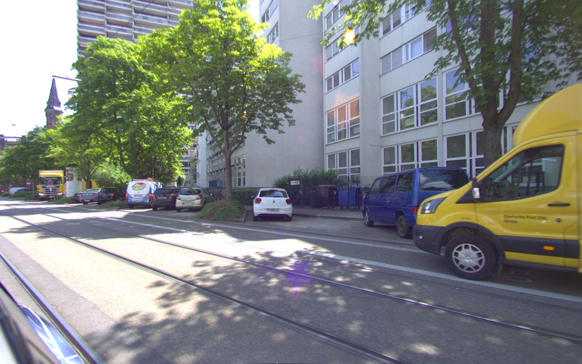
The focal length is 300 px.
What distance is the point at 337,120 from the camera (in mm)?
25790

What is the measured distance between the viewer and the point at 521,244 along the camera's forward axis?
433 cm

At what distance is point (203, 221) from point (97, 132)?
17.2 meters

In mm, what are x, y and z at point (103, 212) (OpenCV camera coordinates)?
(-12801, 2142, 21128)

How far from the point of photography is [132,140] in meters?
25.4

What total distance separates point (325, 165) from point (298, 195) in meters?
7.63

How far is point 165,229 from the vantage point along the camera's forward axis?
36.9 feet

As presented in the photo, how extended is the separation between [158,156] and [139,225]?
57.0ft

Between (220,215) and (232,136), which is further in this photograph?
(232,136)

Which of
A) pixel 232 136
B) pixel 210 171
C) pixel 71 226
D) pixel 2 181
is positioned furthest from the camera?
pixel 2 181

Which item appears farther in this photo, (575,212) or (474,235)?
(474,235)

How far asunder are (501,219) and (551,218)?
558mm

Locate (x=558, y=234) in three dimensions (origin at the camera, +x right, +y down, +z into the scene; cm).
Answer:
(362, 69, 402)

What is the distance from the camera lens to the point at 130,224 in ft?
44.0

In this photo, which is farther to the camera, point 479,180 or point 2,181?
point 2,181

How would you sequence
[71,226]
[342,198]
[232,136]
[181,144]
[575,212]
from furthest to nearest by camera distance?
[181,144] > [232,136] > [342,198] > [71,226] > [575,212]

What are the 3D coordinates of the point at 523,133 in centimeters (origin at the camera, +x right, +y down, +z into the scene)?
(352, -68, 450)

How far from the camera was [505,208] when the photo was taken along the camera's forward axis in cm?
446

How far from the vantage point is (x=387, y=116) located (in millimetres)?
22441

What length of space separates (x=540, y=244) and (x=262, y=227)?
27.9 feet

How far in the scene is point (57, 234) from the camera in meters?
10.3

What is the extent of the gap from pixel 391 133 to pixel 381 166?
2643 mm

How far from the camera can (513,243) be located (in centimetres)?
434
